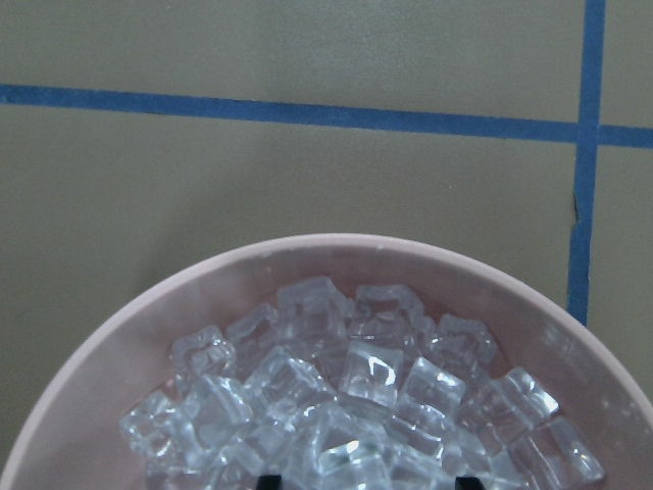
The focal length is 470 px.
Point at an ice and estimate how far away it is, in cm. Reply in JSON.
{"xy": [200, 352], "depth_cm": 17.9}
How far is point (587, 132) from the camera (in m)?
0.229
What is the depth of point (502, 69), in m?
0.231
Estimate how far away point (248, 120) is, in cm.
23.3
